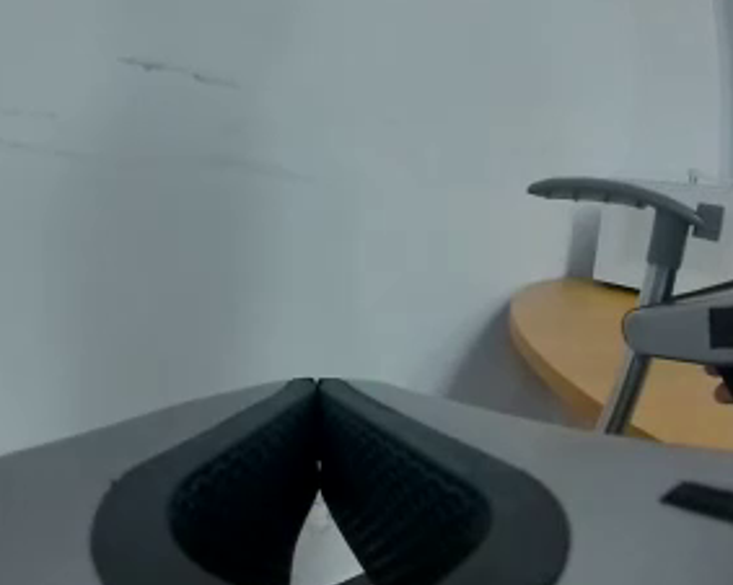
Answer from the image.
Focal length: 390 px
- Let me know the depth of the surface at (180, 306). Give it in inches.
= 17.9
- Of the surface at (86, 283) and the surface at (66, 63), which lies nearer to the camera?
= surface at (66, 63)
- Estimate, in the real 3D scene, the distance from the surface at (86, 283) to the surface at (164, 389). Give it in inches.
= 6.8
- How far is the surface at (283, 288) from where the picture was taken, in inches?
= 20.9
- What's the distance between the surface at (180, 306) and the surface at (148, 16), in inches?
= 13.8
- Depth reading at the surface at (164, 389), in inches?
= 18.7
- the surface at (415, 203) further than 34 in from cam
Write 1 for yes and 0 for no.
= 0
